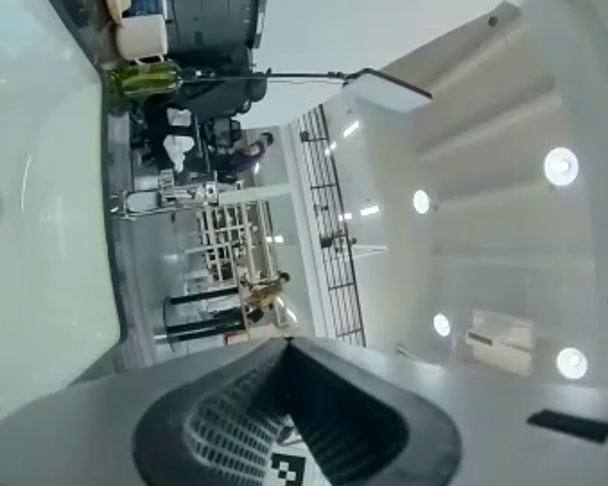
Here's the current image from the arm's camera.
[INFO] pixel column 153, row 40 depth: 0.40 m.
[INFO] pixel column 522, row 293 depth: 4.33 m.
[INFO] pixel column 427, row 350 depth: 6.34 m.
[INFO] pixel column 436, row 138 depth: 5.68 m.
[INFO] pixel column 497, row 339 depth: 4.40 m.
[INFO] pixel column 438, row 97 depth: 5.33 m.
